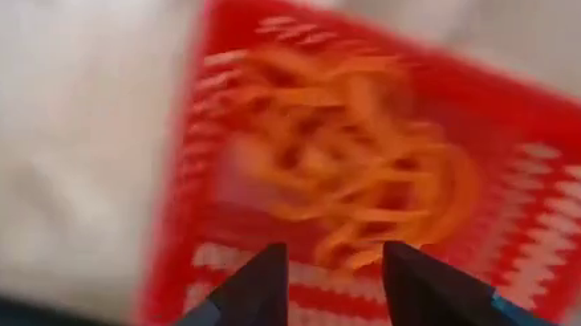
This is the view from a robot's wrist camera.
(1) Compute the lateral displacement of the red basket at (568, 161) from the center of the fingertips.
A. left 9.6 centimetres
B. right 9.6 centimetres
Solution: B. right 9.6 centimetres
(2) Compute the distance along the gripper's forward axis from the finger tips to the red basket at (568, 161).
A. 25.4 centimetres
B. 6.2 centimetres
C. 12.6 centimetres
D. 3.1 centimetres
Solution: B. 6.2 centimetres
